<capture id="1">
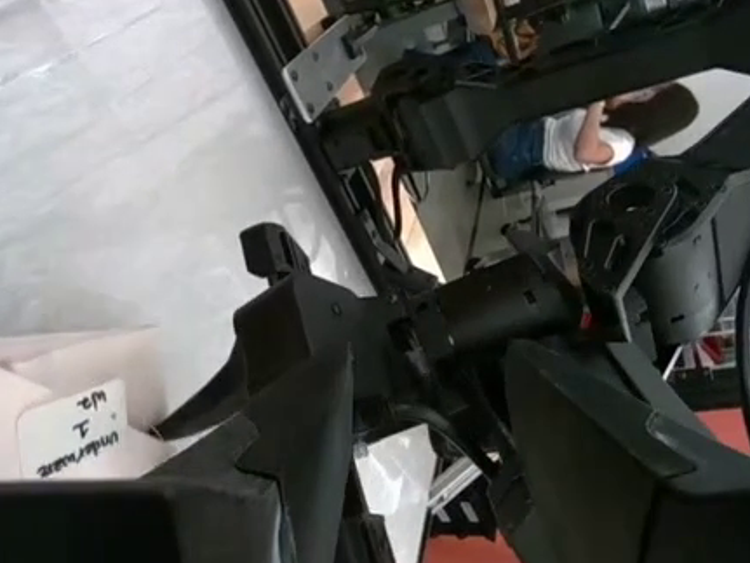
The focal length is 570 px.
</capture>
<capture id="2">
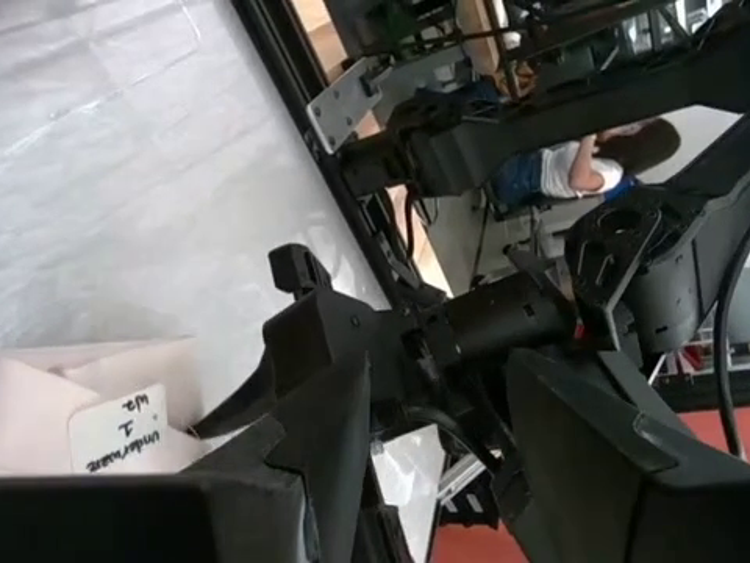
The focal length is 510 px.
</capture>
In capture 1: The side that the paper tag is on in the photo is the left.
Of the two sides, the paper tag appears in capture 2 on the left.
